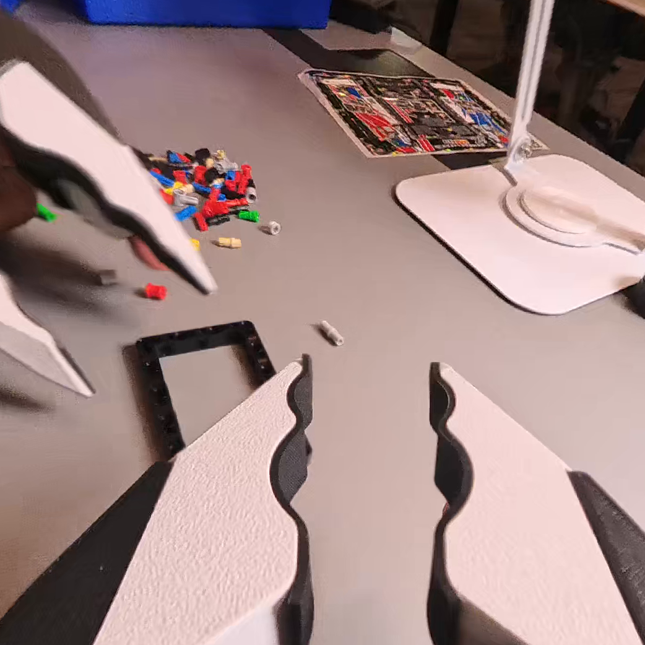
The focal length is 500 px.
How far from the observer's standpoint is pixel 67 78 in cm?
22.5

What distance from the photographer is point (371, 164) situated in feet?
1.419

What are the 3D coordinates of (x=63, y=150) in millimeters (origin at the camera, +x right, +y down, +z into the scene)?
(-95, -61, 216)

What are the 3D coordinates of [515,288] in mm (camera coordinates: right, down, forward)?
(127, -19, 322)

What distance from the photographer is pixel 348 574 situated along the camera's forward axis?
17.6 centimetres

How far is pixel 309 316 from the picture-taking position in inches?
11.26

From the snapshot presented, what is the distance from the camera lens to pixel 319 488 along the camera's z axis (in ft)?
0.666

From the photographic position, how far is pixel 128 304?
277mm

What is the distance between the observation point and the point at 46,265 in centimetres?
29.2

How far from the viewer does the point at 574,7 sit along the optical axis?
1.576 metres

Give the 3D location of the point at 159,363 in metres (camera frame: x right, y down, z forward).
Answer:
(-0.076, 0.023, 0.247)

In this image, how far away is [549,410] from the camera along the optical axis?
249 mm
